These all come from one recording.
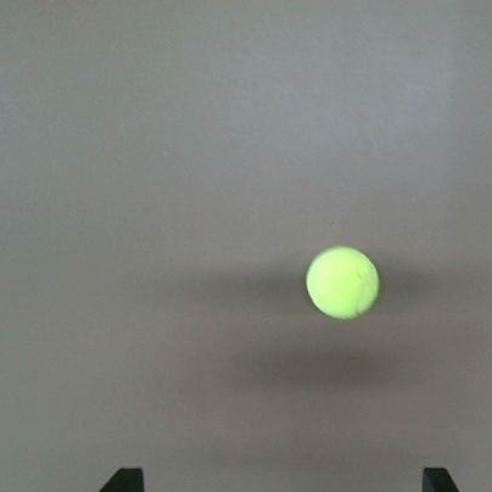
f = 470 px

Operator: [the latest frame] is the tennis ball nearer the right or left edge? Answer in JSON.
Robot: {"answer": "right"}
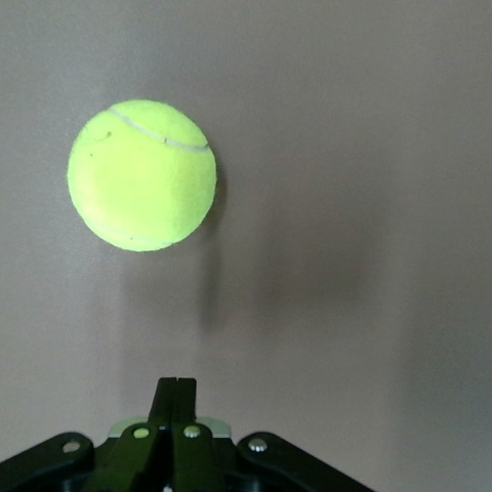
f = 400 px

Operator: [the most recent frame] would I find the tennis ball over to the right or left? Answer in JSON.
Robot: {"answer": "left"}
